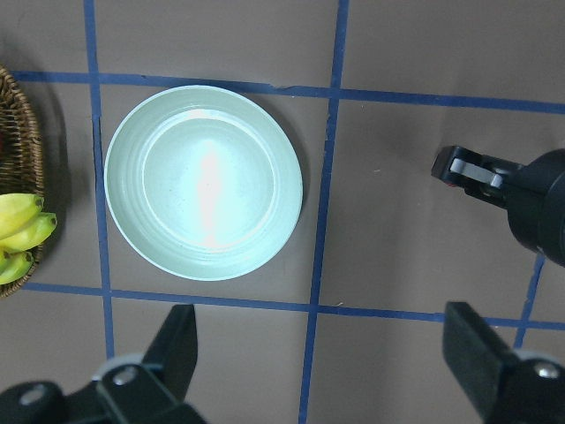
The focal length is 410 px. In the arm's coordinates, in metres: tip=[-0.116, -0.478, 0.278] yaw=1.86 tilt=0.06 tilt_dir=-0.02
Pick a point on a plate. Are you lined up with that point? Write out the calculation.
Plate: at (203, 177)
Where the gripper would land: (311, 178)
Gap right in the picture ~ -0.110 m
Gap up in the picture ~ 0.005 m
Picture right, in the arm's axes = (cos(yaw), sin(yaw)) = (cos(1.86), sin(1.86)) = (-0.285, 0.958)
Picture up, in the arm's axes = (-sin(yaw), cos(yaw)) = (-0.958, -0.285)
Move = gap right * picture right + gap up * picture up = -0.110 * (-0.285, 0.958) + 0.005 * (-0.958, -0.285) = (0.027, -0.107) m
Goal = tip + move = (-0.116, -0.478) + (0.027, -0.107) = (-0.089, -0.585) m
Distance to move = sqrt(0.027**2 + (-0.107)**2) = 0.110 m
Lined up (within 0.02 m)? 0.110 >= 0.02, so no
